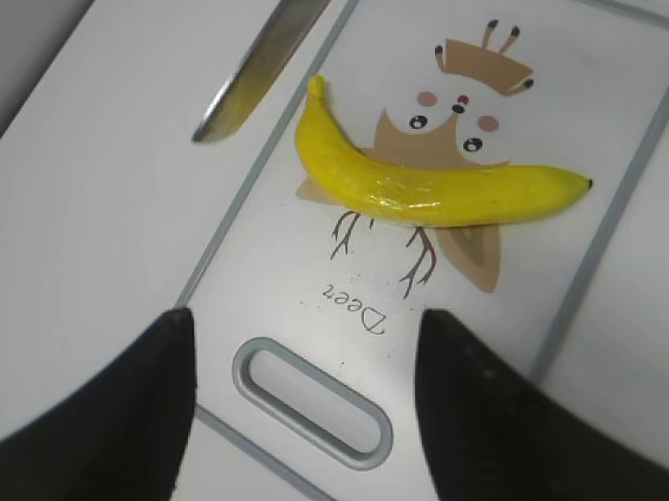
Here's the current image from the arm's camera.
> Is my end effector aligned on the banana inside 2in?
Nope.
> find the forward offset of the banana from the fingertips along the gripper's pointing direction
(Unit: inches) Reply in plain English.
9.0in in the pointing direction.
